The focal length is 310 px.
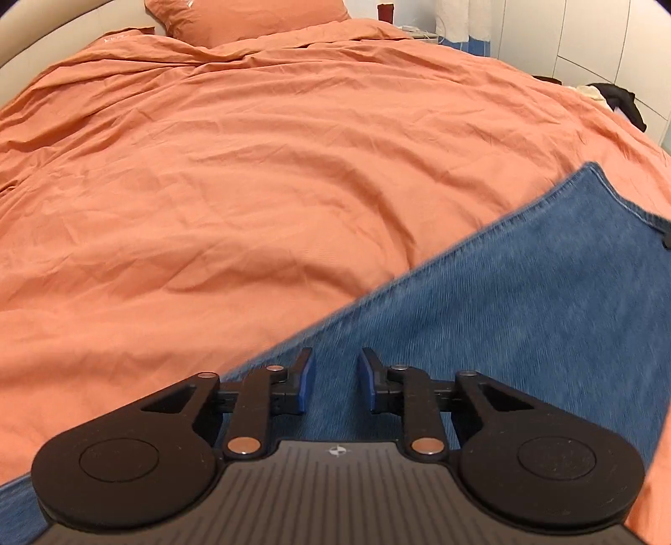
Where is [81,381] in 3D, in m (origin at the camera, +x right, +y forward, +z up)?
(-0.165, 0.145, -0.066)

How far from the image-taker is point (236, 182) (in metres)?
0.254

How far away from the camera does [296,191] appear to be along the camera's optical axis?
0.241 m

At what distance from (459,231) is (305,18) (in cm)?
97.1

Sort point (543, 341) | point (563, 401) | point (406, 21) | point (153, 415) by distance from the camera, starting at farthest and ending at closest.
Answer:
1. point (406, 21)
2. point (543, 341)
3. point (563, 401)
4. point (153, 415)

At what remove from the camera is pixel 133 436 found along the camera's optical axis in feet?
0.180

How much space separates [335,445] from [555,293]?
0.606 feet

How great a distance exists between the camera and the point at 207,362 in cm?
15.8

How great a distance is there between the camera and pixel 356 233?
21.0 cm

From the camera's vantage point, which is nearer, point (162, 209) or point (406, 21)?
point (162, 209)

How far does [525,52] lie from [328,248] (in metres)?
2.297

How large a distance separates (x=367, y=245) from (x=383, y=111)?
8.56 inches

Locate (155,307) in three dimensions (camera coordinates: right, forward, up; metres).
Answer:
(-0.117, 0.180, -0.018)

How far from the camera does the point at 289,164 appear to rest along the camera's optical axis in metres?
0.266

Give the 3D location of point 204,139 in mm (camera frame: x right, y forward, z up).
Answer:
(-155, 319, 164)

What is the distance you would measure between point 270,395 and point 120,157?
41.1 cm

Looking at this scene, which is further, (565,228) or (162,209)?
(162,209)

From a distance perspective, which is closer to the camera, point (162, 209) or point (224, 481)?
point (224, 481)

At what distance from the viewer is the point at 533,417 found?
6.2 cm

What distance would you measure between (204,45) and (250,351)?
2.989 feet

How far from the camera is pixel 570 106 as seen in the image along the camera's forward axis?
38.8 cm

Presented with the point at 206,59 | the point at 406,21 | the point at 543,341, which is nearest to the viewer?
the point at 543,341

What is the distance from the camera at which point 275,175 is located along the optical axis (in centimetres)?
25.7
